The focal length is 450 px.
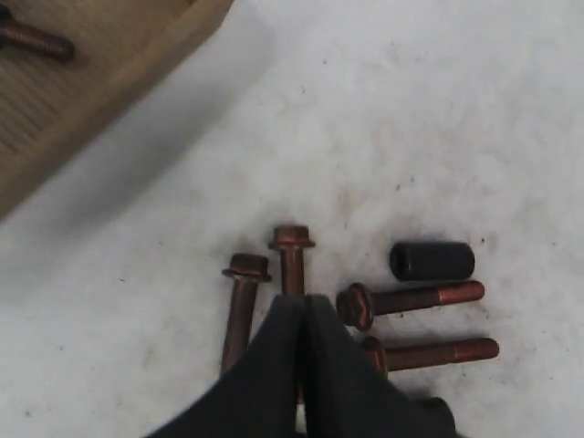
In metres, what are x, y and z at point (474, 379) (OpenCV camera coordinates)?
(0.087, 0.086, 0.218)

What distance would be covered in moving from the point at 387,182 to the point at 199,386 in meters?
0.123

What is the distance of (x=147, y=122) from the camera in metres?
0.191

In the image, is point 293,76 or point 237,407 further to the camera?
point 293,76

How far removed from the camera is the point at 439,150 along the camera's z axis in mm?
228

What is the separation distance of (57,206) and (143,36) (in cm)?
8.0

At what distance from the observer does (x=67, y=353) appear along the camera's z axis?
0.172 meters

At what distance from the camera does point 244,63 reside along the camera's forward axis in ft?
0.680

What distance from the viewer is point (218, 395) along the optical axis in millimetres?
71

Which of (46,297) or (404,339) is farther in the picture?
(404,339)

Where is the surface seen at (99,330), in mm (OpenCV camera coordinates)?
(-75, 51, 176)

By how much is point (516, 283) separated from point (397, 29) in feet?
0.469

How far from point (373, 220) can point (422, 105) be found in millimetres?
66

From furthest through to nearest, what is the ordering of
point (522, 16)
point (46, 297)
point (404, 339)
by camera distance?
point (522, 16) → point (404, 339) → point (46, 297)

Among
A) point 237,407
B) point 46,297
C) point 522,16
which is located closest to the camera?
point 237,407

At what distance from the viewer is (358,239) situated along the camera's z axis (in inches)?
8.26

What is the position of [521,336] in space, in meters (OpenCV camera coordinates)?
(0.115, 0.069, 0.228)

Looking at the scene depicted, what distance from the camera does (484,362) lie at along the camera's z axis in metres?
0.221

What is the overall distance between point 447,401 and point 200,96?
0.181m

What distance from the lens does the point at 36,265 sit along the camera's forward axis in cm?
17.3

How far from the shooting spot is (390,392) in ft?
0.239

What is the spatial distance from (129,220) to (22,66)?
7.3 cm

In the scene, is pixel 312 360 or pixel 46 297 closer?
pixel 312 360
